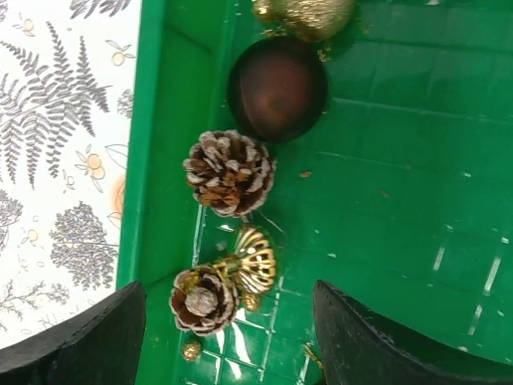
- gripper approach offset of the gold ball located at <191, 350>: 2.5 cm
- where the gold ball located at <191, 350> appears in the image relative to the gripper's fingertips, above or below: Below
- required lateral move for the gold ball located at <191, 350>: Left
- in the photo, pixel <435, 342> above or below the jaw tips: Below
